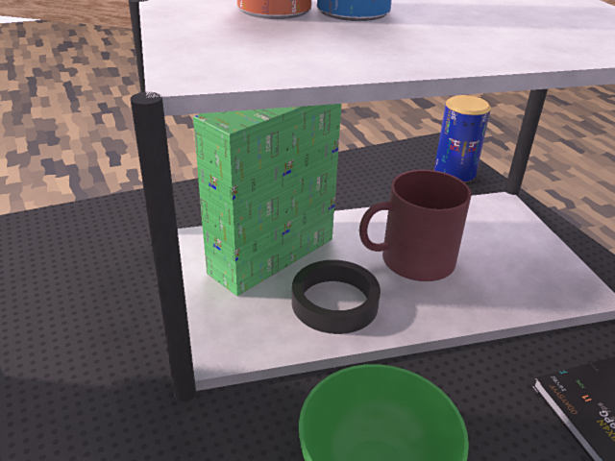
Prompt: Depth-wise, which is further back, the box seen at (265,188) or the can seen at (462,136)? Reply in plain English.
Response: The can.

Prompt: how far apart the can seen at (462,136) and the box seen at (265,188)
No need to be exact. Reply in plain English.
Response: Close to 382 mm.

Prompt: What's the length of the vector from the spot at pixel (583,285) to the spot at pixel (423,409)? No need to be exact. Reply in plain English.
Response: About 303 mm apart.

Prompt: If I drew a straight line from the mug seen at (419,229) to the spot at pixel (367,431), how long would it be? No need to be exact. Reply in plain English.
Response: Close to 234 mm.

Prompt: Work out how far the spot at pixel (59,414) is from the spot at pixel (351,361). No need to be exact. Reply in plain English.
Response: Around 285 mm.

